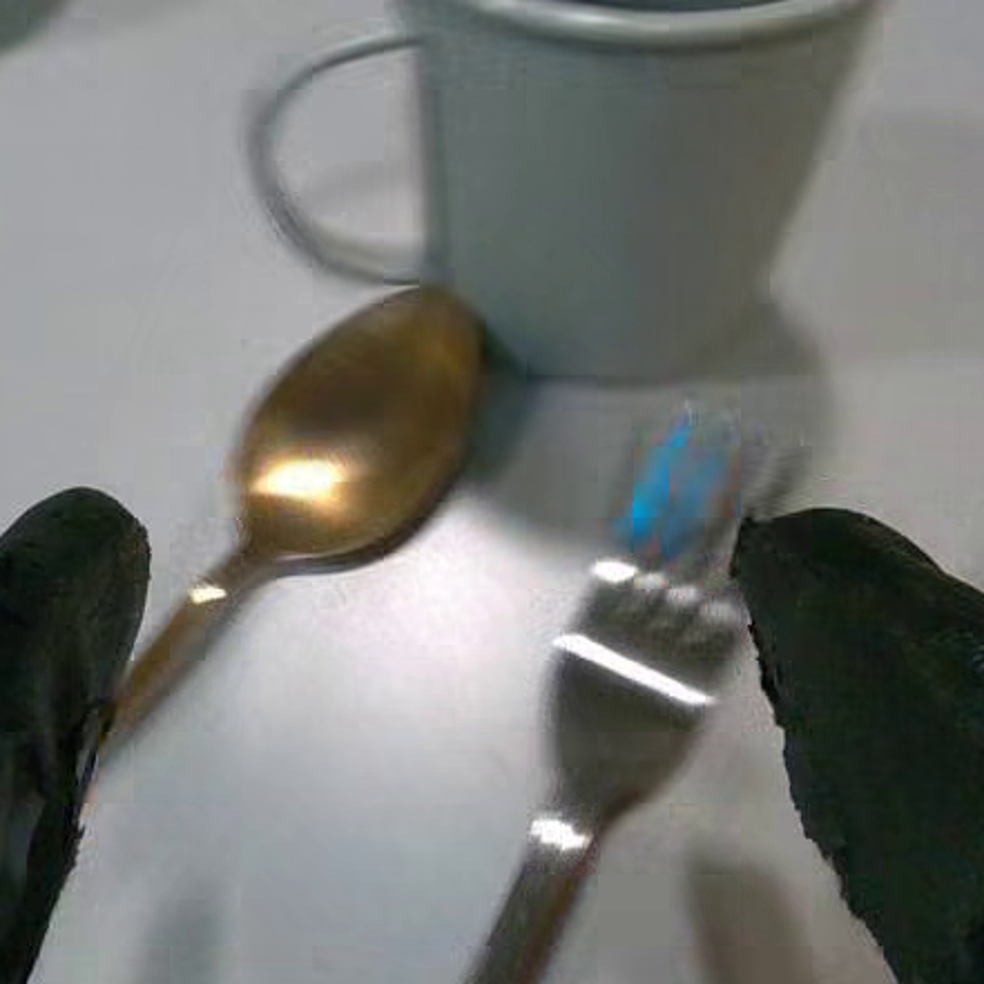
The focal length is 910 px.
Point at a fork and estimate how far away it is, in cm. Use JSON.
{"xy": [639, 661], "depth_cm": 15.3}
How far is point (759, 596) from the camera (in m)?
0.095
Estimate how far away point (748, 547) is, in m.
0.098
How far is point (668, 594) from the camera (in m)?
0.159
